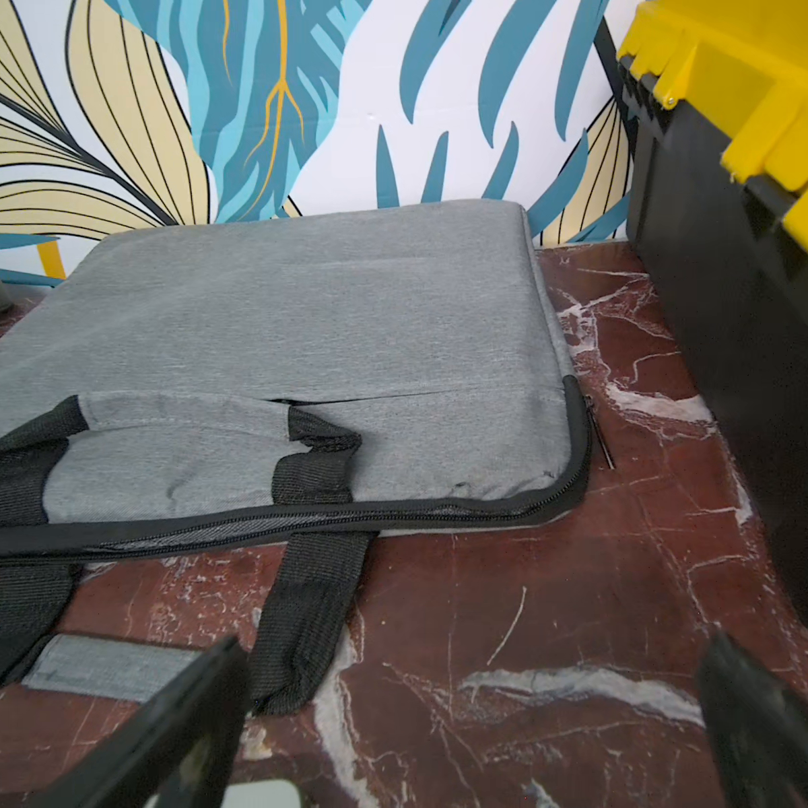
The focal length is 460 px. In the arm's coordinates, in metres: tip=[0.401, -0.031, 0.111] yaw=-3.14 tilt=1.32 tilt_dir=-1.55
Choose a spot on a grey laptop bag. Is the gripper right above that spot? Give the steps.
Grey laptop bag: pixel (313, 380)
Spot straight below the gripper: (490, 777)
Gap right in the image ≈ -0.100 m
Gap up in the image ≈ 0.170 m
Image right, in the arm's axes = (cos(yaw), sin(yaw)) = (cos(-3.14), sin(-3.14)) = (-1.000, -0.002)
Image up, in the arm's axes = (-sin(yaw), cos(yaw)) = (0.002, -1.000)
Move = gap right · image right + gap up · image up = -0.100 · (-1.000, -0.002) + 0.170 · (0.002, -1.000) = (0.100, -0.170) m
Goal = tip + move = (0.401, -0.031) + (0.100, -0.170) = (0.501, -0.201) m
Length of the move = √(0.100² + (-0.170)²) = 0.197 m
Lined up (within 0.02 m)? 0.197 ≥ 0.02, so no
